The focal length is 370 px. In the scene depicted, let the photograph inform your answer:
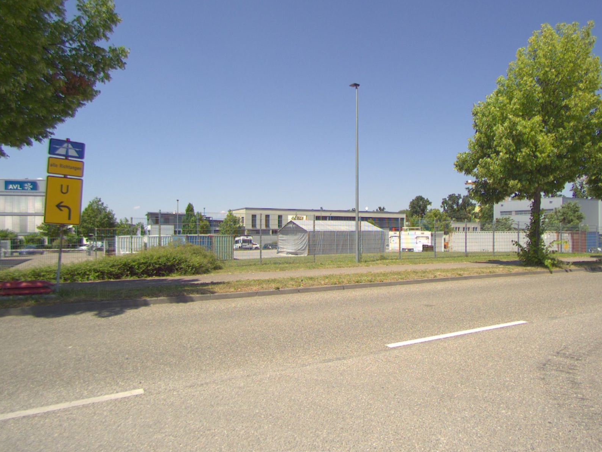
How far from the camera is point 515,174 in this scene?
13104 mm

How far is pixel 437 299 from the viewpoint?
7.57 meters

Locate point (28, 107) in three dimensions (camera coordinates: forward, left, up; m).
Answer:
(6.79, 4.88, 2.04)

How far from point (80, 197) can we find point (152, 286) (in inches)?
91.4

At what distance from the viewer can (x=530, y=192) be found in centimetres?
1464

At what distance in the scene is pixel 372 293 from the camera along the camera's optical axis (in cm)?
813

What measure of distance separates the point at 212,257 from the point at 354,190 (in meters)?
6.73

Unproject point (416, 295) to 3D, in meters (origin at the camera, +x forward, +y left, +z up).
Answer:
(7.99, -2.50, -1.45)

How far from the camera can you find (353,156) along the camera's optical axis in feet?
53.3

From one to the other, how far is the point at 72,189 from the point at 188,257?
4.85m

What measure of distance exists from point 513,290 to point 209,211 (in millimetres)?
10299

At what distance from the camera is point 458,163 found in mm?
15940

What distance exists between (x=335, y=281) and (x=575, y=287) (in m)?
6.20

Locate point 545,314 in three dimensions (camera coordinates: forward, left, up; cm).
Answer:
(653, -435, -151)

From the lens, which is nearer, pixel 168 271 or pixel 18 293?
pixel 18 293

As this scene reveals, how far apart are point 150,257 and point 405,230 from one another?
167 ft

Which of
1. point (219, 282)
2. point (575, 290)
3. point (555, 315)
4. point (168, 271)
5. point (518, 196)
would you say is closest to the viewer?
point (555, 315)

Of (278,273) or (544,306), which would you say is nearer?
(544,306)

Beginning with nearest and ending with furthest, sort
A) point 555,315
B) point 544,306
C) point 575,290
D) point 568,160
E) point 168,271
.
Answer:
point 555,315, point 544,306, point 575,290, point 168,271, point 568,160

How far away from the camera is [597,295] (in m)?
8.41

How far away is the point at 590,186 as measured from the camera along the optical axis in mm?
21453

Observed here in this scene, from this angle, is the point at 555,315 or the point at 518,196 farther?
the point at 518,196

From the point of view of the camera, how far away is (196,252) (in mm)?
12669
